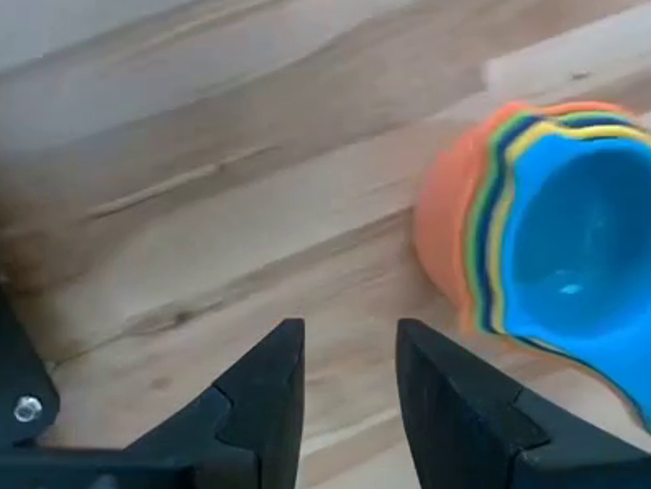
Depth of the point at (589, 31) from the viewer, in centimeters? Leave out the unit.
22.1
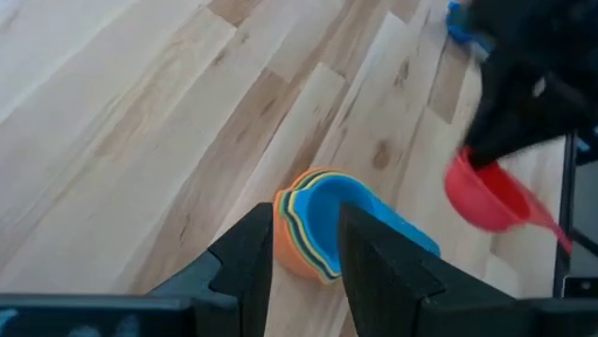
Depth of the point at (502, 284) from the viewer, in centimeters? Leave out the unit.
41.6
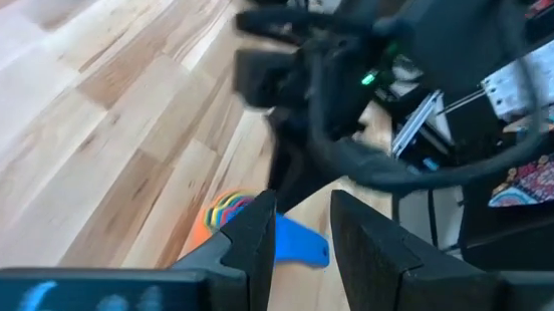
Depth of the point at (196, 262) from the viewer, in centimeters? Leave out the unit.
6.1
